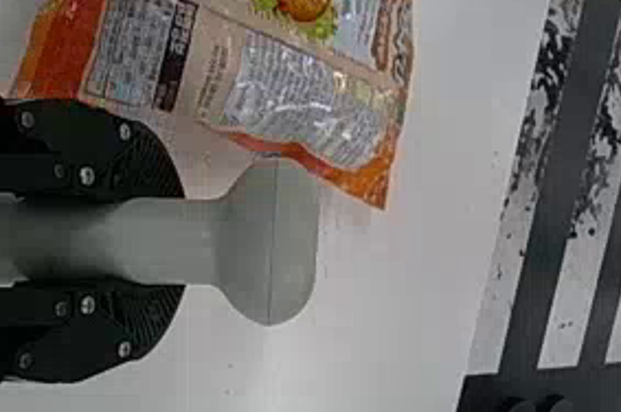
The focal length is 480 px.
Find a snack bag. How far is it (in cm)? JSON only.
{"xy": [134, 51], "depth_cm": 21.6}
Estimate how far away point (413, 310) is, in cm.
44.6
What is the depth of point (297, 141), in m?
0.29
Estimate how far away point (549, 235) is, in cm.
204.7
